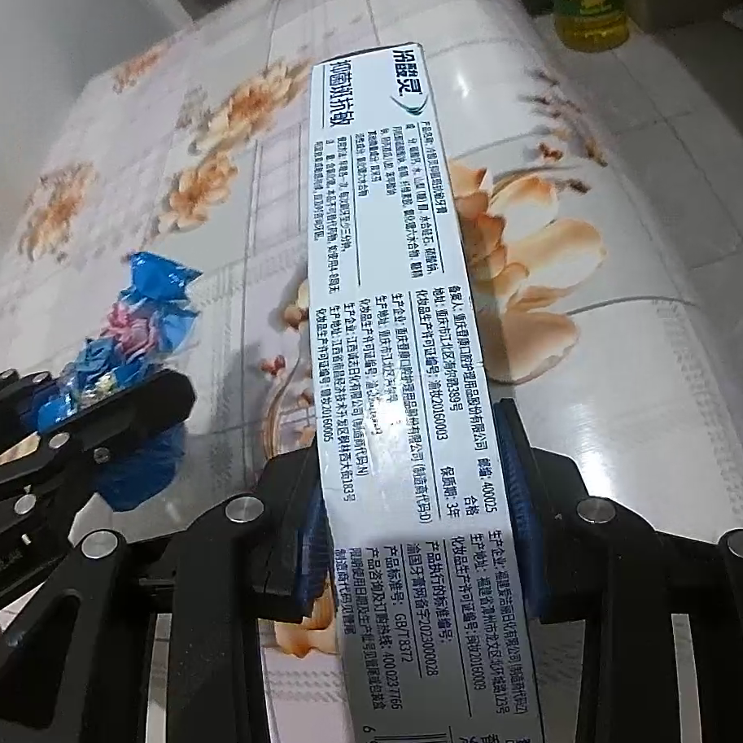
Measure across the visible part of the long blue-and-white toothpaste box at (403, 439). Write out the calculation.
Real size ≈ 3.3 cm
Edge pixels: (318, 451), (496, 427)
Apparent size = √((496 − 318)² + (451 − 427)²) = 180 px
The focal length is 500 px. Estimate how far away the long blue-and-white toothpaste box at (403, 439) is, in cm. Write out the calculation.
Depth = focal length × real size / apparent size = 500 × 3.3 / 180 = 9.2 cm
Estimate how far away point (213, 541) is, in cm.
6.6
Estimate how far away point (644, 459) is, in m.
0.14
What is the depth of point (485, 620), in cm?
7.4
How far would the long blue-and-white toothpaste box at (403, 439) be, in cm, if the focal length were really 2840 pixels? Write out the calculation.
Depth = focal length × real size / apparent size = 2840 × 3.3 / 180 = 52.1 cm
